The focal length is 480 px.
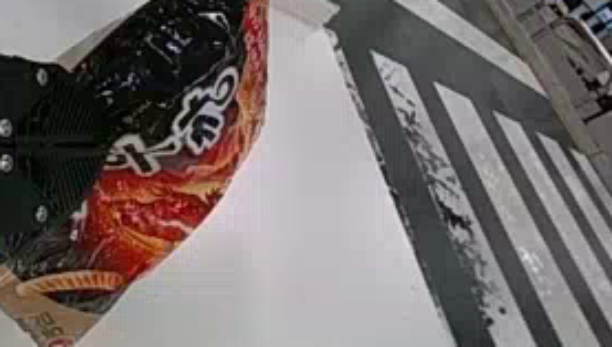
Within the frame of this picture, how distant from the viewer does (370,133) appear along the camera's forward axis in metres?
2.407

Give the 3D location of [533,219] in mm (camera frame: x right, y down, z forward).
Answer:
(1515, 305, 3448)

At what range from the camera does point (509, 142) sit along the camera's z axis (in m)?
4.022

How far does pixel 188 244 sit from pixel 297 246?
127 mm

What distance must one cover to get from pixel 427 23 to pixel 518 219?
1.850 m

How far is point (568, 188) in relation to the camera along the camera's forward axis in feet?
14.825

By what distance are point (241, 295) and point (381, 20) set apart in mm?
3247

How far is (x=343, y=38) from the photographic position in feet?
9.122

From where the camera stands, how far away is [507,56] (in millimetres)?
5813

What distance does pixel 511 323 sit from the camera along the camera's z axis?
247.5cm

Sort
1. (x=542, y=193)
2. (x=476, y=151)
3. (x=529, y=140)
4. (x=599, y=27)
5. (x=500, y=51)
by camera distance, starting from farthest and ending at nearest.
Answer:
1. (x=599, y=27)
2. (x=500, y=51)
3. (x=529, y=140)
4. (x=542, y=193)
5. (x=476, y=151)

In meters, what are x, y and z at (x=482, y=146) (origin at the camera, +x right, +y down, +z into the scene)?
(1.215, -0.192, 3.500)

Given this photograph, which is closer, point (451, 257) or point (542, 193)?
point (451, 257)

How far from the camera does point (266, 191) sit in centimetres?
49.0

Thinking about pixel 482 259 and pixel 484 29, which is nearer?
pixel 482 259

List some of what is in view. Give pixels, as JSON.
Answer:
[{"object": "snack bag", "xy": [155, 200]}]

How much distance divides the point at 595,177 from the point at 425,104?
3.389 metres

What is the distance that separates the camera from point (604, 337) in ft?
10.705
